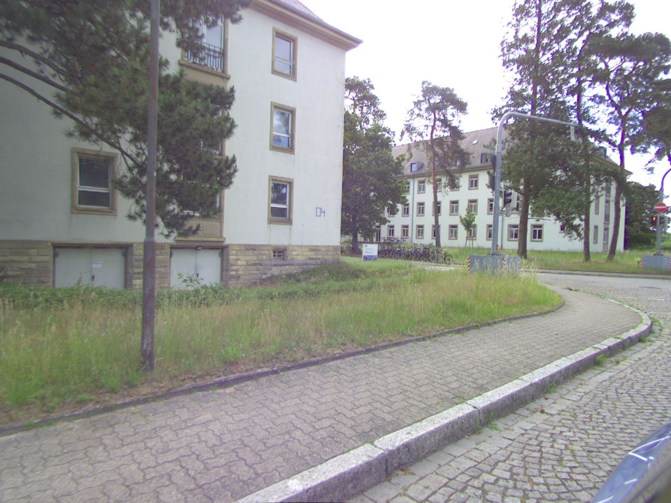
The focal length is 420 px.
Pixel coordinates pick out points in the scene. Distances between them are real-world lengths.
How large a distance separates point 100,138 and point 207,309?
12.5ft

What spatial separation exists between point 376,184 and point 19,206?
2581 cm

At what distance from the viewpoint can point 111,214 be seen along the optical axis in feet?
49.3

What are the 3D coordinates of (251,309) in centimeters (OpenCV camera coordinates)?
(-125, 82, 607)

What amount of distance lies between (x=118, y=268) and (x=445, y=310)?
43.6 ft

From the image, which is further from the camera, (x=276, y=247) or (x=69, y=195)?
(x=276, y=247)

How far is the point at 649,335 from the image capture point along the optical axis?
7.82 m

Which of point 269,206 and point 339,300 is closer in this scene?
point 339,300

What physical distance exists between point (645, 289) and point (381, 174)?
2294 centimetres

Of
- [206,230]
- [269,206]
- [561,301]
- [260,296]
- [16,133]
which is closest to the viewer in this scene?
[260,296]

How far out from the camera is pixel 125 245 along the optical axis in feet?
51.9

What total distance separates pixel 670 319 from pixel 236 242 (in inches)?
593

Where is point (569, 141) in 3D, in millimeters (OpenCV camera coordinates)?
(14412, -6522, 26744)

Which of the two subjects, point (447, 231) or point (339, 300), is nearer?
point (339, 300)

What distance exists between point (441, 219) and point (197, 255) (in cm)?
5198

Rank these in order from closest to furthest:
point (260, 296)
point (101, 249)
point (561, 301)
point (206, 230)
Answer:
point (260, 296)
point (561, 301)
point (101, 249)
point (206, 230)

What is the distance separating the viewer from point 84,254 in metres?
14.8

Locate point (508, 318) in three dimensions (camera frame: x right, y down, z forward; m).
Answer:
(3.06, 1.15, 7.65)

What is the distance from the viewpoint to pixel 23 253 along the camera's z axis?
43.3ft

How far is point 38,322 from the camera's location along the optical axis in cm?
506

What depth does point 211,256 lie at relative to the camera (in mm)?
18315

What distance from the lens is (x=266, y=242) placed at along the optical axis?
19.9 meters

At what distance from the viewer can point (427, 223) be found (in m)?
66.5
